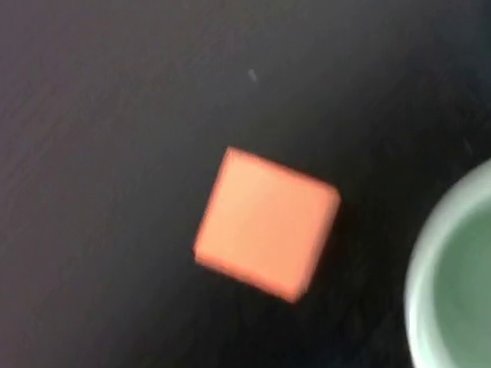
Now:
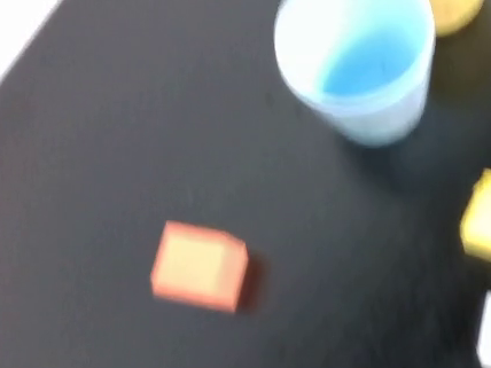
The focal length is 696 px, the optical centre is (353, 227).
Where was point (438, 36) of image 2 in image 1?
out of view
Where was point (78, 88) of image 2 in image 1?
out of view
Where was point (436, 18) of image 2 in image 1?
out of view
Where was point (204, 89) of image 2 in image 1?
out of view
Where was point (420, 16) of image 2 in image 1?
out of view
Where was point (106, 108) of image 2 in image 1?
out of view
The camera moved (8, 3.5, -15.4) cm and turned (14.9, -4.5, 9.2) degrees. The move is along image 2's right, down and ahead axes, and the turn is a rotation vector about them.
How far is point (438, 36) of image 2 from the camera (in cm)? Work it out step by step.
Same point in image 1: out of view, so can't triangulate
Estimated depth ≈ 44.2 cm
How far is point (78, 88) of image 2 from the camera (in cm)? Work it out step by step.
Same point in image 1: out of view, so can't triangulate
Estimated depth ≈ 48.4 cm
